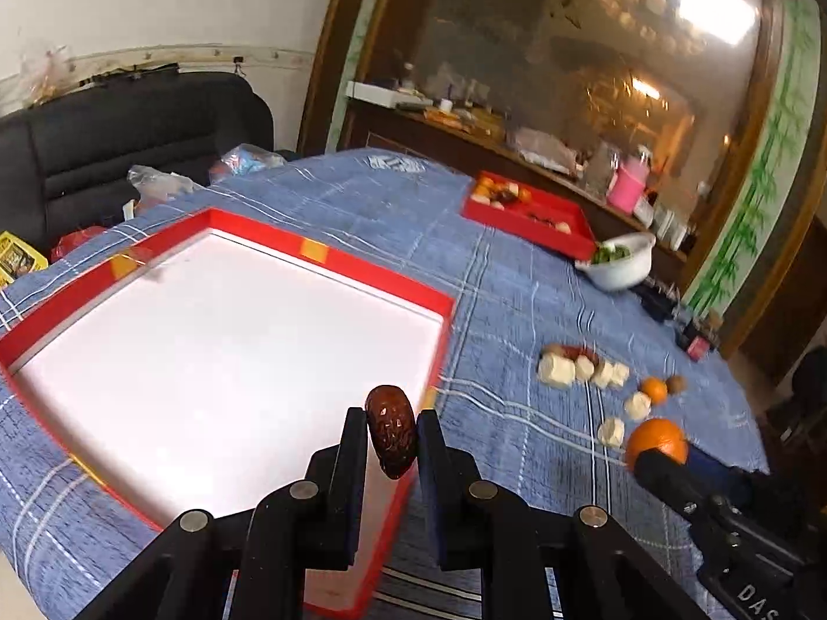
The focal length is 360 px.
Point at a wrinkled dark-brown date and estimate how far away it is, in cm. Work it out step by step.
Location: (389, 411)
Edges: (382, 385), (404, 473)
Size in pixels = √((404 - 382)² + (473 - 385)²) = 91 px
Physical size ≈ 3.2 cm
Distance from the camera = focal length × physical size / size in pixels = 360 × 3.2 / 91 = 12.7 cm
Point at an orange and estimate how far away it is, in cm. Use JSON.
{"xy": [662, 435], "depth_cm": 12.9}
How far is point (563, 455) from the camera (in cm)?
24.0
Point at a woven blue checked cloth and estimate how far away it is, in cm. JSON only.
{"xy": [386, 208], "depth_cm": 49.4}
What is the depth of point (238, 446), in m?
0.180
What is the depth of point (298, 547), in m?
0.065
